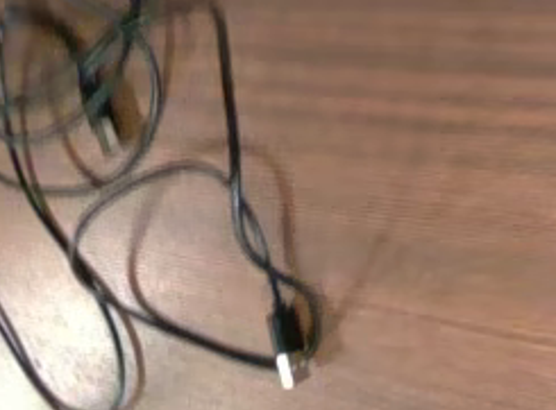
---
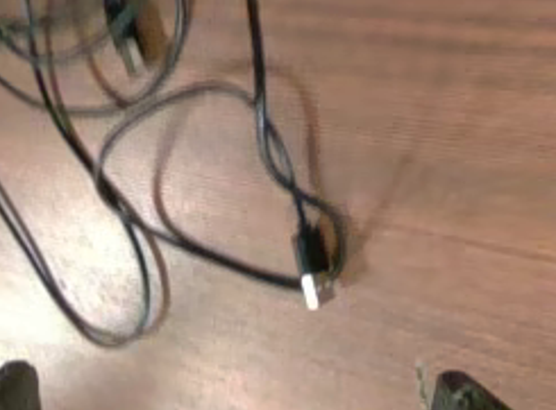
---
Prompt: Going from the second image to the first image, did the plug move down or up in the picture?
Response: Down

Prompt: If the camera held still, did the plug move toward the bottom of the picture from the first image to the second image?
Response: No

